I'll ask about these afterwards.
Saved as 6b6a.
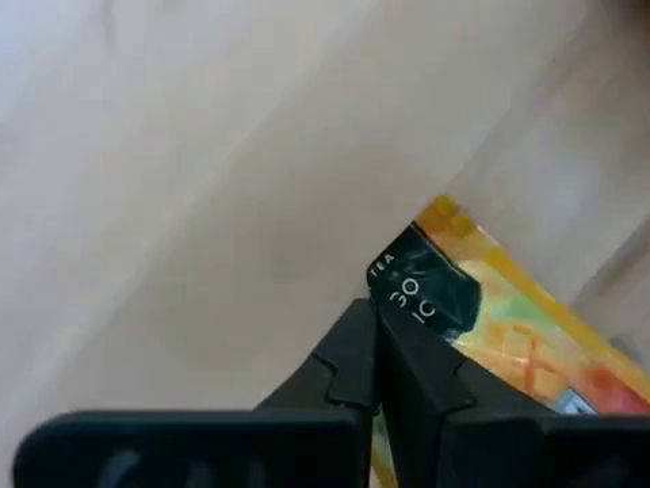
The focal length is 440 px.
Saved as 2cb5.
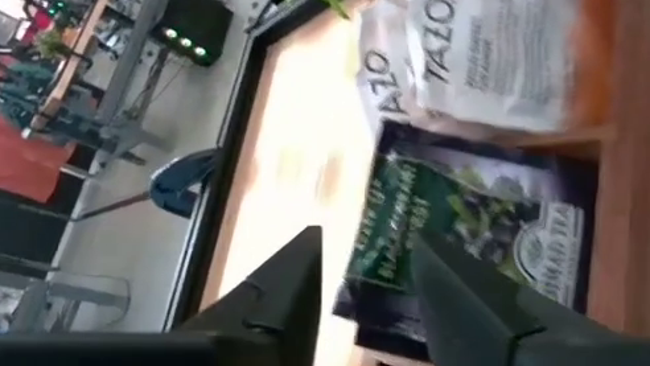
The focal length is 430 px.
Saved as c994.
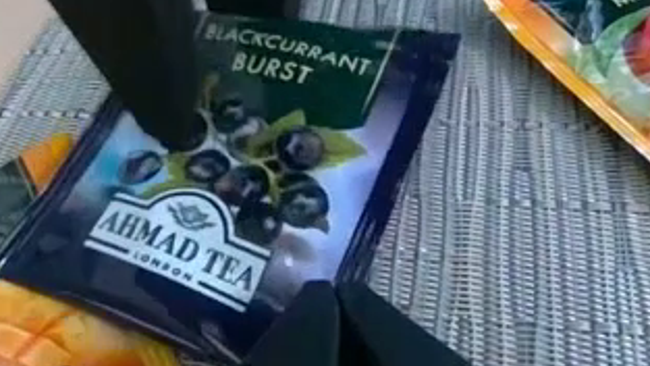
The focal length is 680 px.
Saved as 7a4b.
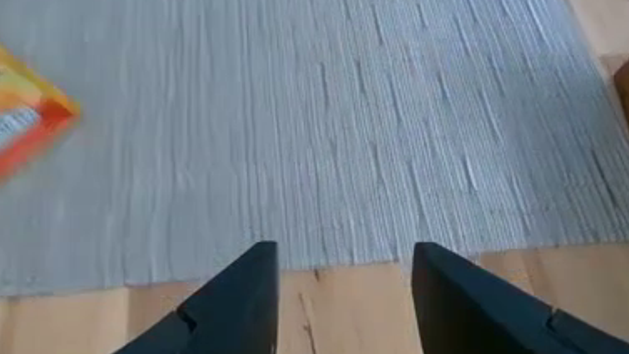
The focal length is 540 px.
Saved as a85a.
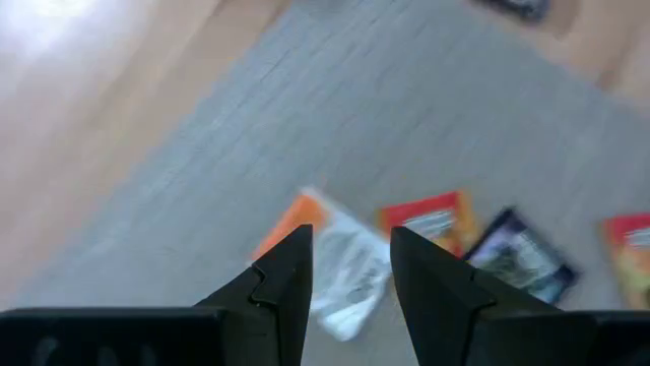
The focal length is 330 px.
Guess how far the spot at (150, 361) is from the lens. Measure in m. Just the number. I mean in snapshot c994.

0.114

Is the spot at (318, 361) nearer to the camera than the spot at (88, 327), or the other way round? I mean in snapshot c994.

spot at (318, 361)

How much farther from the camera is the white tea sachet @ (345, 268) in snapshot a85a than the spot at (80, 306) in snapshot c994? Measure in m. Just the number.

0.098

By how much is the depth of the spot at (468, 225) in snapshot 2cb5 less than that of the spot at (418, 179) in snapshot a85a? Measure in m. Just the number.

0.101

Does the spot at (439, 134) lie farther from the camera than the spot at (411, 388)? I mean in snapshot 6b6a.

Yep

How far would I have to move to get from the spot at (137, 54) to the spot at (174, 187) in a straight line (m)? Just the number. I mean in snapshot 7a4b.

0.086

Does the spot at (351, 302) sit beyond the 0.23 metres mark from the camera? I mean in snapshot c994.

Nope

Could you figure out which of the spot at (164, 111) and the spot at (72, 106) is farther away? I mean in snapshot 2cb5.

spot at (164, 111)

